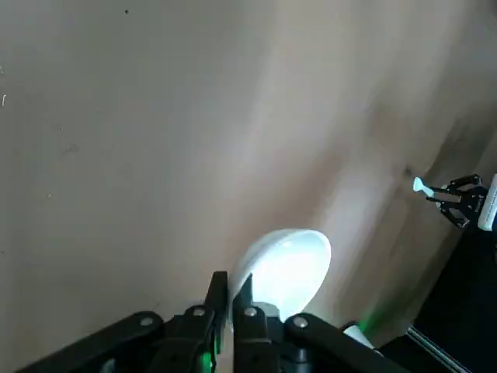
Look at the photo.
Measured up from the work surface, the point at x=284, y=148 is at 0 millimetres.
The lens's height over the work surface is 347 millimetres.
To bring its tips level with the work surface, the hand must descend 249 millimetres.
